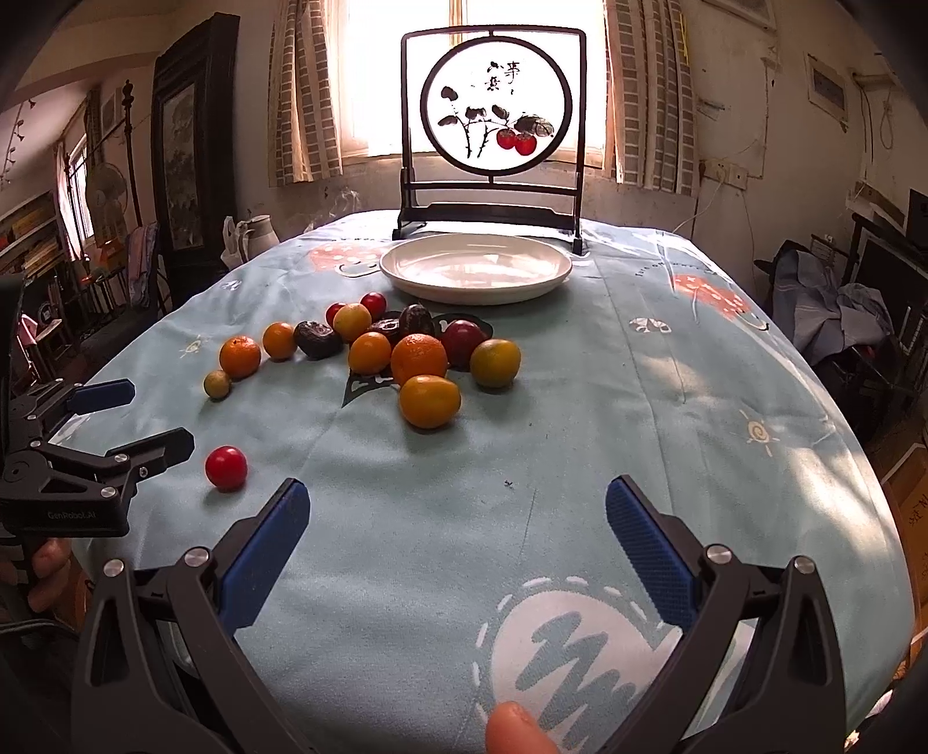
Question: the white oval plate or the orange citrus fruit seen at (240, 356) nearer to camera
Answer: orange citrus fruit

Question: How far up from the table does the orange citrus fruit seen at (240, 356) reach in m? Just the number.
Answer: 0.037

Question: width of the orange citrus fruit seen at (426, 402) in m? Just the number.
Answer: 0.042

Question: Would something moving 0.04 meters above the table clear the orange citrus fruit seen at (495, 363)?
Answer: Yes.

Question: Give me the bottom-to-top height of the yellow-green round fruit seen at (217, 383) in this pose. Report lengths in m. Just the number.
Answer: 0.026

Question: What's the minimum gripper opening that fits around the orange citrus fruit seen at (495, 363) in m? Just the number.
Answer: 0.039

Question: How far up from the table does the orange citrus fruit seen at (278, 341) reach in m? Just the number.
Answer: 0.035

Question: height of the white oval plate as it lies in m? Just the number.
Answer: 0.037

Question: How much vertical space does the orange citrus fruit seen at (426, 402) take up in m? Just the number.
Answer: 0.029

